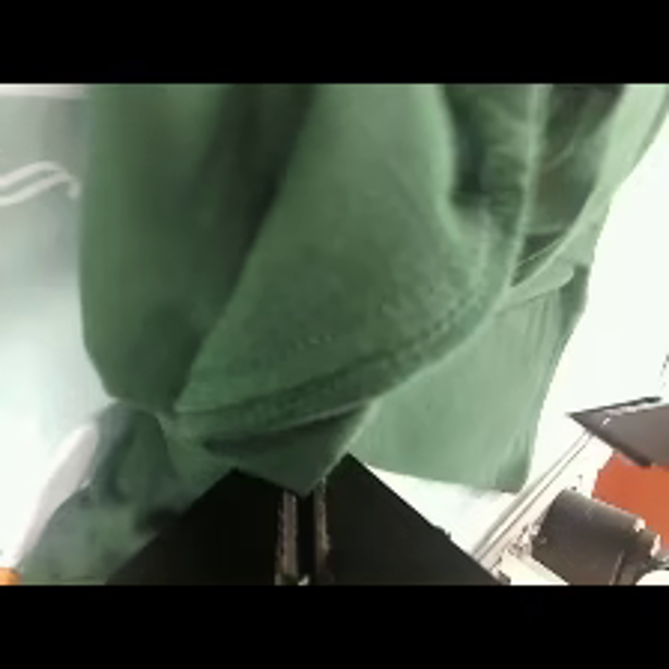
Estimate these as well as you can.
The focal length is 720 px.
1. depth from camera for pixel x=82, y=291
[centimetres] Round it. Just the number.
18
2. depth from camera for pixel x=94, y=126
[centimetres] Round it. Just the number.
17
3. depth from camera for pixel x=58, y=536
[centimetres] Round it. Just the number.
20
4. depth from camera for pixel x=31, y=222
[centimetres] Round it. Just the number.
17
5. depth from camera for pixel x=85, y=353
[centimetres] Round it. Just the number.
19
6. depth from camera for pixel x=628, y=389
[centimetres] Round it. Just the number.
82
